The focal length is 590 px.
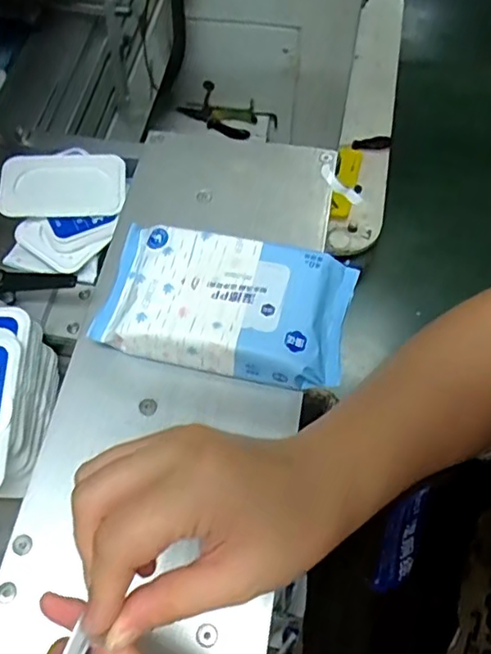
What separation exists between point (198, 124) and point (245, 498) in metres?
1.049

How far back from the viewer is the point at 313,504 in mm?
245

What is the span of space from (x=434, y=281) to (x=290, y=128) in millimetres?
592

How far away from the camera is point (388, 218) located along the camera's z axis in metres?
1.566

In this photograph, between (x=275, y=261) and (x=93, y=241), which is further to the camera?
(x=93, y=241)

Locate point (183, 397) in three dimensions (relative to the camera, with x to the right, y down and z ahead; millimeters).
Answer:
(-47, 53, 436)

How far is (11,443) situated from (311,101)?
92.2 centimetres

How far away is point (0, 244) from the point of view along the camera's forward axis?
591mm

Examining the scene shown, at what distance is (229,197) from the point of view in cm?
52.1

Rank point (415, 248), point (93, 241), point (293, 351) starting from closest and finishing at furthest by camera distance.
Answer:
point (293, 351), point (93, 241), point (415, 248)

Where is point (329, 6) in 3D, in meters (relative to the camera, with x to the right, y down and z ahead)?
(0.134, -0.514, 0.965)

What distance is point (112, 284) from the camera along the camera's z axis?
0.470 m

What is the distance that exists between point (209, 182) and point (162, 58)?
1.834 ft

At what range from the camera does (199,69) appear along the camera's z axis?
109.8 cm

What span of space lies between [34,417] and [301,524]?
27.2 centimetres

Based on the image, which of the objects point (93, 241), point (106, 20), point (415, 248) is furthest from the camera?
point (415, 248)

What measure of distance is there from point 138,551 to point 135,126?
919mm

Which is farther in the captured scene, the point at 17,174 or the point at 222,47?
the point at 222,47

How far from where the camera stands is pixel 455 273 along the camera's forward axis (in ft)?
5.044

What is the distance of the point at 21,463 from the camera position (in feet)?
1.382

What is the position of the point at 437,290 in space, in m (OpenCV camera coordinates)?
(0.488, -0.093, 1.507)

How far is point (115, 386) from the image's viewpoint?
43.5 cm

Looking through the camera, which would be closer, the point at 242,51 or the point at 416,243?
the point at 242,51
